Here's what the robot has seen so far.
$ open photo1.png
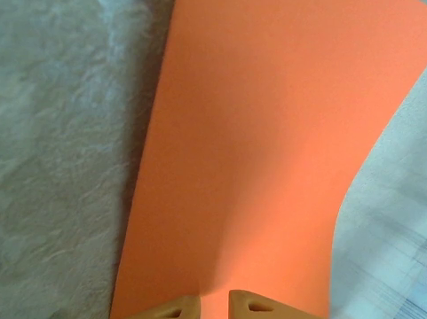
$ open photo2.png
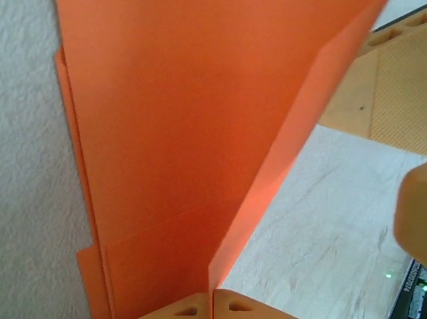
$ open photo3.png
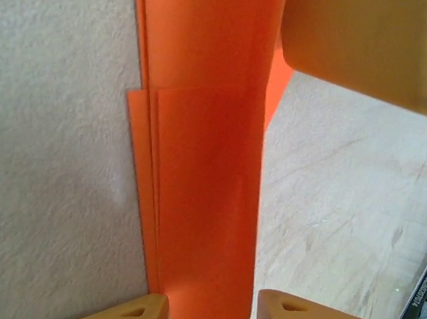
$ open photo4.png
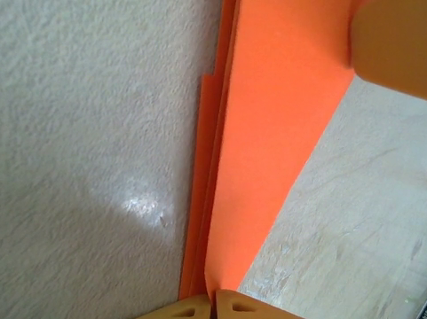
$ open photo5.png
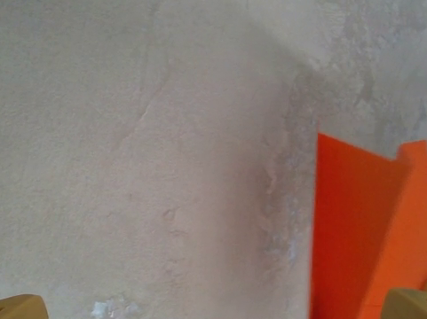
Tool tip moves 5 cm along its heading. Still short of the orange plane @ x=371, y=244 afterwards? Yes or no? yes
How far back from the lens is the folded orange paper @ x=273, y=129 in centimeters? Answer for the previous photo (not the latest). about 9 cm
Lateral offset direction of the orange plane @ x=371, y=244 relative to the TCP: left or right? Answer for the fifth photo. right
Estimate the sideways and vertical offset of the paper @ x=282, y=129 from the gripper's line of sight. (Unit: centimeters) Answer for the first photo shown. 2 cm right, 5 cm up
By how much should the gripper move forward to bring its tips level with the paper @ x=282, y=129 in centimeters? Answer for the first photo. about 1 cm
